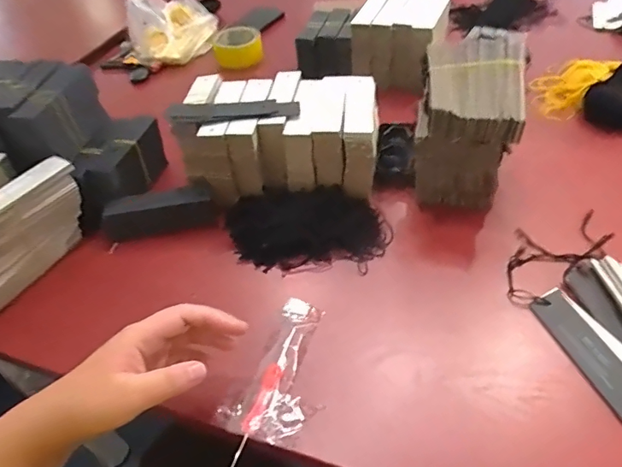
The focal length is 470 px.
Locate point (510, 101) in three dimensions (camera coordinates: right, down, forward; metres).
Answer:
(0.201, -0.133, 0.477)

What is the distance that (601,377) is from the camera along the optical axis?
40.1cm

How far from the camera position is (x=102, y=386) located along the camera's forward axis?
0.323 meters

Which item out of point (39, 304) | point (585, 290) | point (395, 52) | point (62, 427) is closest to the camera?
point (62, 427)

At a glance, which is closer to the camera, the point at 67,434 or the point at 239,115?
the point at 67,434

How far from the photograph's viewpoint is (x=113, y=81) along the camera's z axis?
901 mm

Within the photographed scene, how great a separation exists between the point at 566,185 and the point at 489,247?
131 millimetres

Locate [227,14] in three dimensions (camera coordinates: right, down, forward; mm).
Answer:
(-213, -560, 1212)

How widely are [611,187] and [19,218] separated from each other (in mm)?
693

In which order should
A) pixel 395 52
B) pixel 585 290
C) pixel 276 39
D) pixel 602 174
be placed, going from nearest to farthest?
pixel 585 290 < pixel 602 174 < pixel 395 52 < pixel 276 39

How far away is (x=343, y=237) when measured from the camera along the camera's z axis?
55.9 cm

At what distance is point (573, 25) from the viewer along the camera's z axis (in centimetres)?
91.8

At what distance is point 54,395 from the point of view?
1.096 ft

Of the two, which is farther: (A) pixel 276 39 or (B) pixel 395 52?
(A) pixel 276 39

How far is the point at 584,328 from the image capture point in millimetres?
431

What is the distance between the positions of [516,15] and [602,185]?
0.595m

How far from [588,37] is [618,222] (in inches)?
21.27

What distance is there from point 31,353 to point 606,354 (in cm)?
56.8

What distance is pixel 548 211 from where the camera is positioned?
1.793ft

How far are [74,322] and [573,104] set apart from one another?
29.49 inches

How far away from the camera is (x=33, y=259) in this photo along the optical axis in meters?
0.533

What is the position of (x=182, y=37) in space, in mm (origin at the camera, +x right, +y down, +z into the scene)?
(-250, -381, 922)

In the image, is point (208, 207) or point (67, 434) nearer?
point (67, 434)
